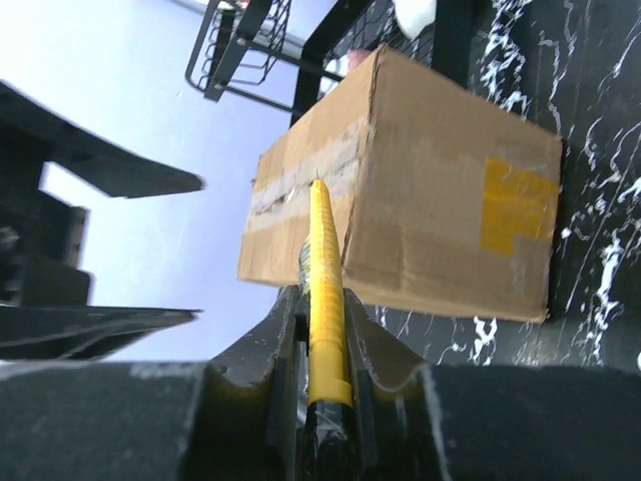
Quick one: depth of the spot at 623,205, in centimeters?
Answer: Estimated at 26.1 centimeters.
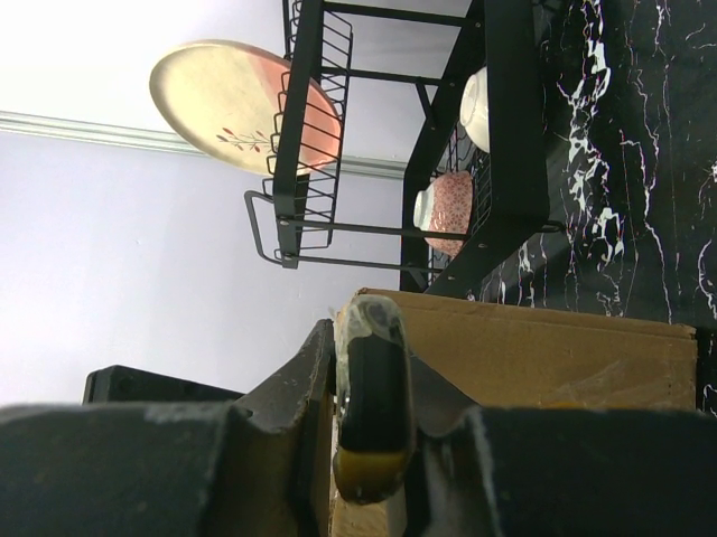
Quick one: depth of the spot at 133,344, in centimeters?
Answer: Estimated at 82.9 centimeters.
